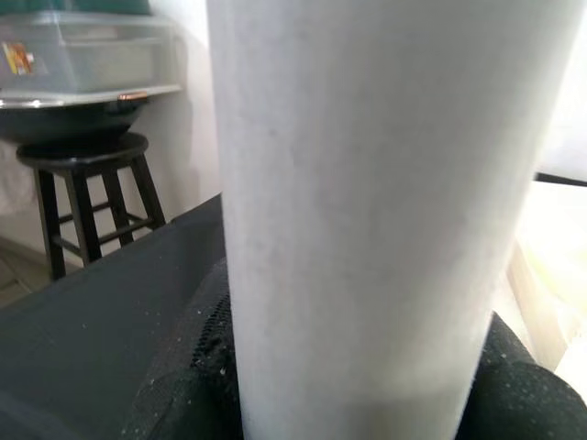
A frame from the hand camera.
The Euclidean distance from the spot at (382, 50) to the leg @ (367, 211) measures 1.9 centimetres.
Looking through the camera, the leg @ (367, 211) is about 4.7 centimetres away.
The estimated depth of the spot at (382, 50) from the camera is 4.0 centimetres.
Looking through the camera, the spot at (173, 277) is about 32.0 centimetres away.
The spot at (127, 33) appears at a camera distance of 77.2 centimetres.
